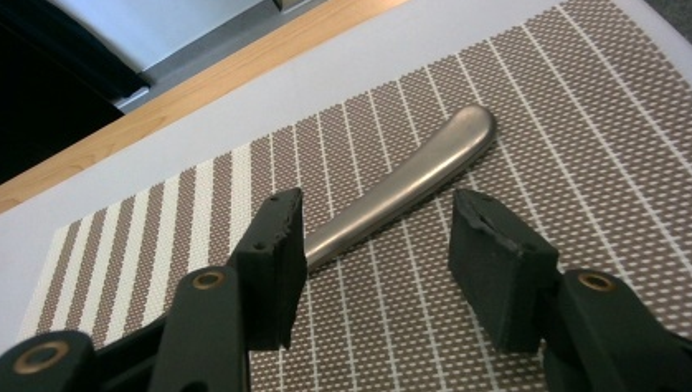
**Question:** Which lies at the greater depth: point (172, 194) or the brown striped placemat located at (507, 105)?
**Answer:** Point (172, 194) is further away.

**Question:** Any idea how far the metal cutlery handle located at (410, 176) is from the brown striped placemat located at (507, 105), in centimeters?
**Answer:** Estimated: 4.2 centimeters.

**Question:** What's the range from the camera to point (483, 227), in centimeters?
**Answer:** 7.6 centimeters, roughly.

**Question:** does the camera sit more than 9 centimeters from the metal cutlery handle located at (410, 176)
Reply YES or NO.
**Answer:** YES.

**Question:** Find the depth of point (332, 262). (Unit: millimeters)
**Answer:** 127 millimeters.

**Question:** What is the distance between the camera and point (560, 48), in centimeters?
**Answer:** The camera is 12.6 centimeters from point (560, 48).

